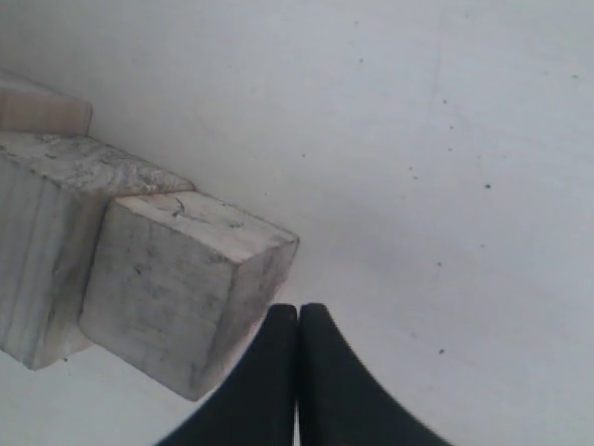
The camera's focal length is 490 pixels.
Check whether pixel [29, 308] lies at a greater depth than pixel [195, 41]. no
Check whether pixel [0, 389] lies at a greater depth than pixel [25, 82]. yes
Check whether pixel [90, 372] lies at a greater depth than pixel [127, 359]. yes
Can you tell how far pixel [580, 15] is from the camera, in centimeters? around 11 centimeters
